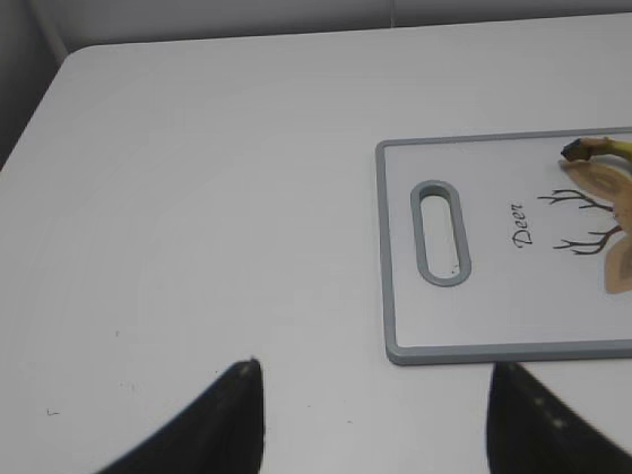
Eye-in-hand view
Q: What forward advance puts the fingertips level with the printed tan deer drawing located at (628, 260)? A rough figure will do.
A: Close to 0.28 meters.
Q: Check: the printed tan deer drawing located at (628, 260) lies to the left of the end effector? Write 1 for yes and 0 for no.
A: 0
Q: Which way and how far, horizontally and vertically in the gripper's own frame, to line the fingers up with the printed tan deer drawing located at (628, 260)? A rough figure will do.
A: Move the gripper 0.19 meters right and 0.08 meters down.
